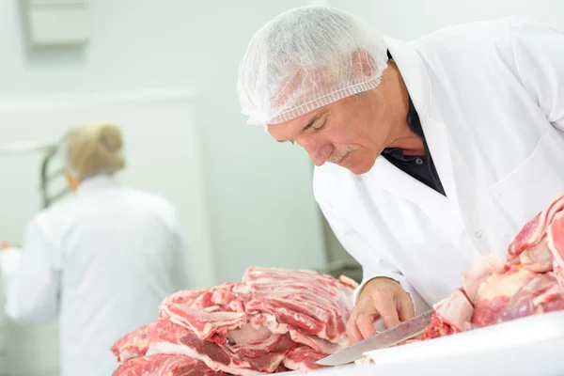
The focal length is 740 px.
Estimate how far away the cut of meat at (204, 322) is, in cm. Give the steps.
Edges: (161, 311), (246, 323)
Physical size ≈ 14.8 cm
Size in pixels = √((246 − 161)² + (323 − 311)²) = 86 px
Distance = focal length × physical size ÷ size in pixels = 740 × 14.8 ÷ 86 = 127.3 cm
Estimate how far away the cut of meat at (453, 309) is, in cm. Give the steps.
Edges: (446, 297), (469, 329)
Physical size ≈ 5.4 cm
Size in pixels = √((469 − 446)² + (329 − 297)²) = 39 px
Distance = focal length × physical size ÷ size in pixels = 740 × 5.4 ÷ 39 = 102.5 cm
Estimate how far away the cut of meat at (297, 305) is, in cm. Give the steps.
Edges: (242, 281), (352, 307)
Physical size ≈ 21.3 cm
Size in pixels = √((352 − 242)² + (307 − 281)²) = 113 px
Distance = focal length × physical size ÷ size in pixels = 740 × 21.3 ÷ 113 = 139.5 cm
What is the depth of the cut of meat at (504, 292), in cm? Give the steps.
Edges: (522, 267), (472, 325)
Physical size ≈ 10.1 cm
Size in pixels = √((522 − 472)² + (325 − 267)²) = 77 px
Distance = focal length × physical size ÷ size in pixels = 740 × 10.1 ÷ 77 = 97.1 cm
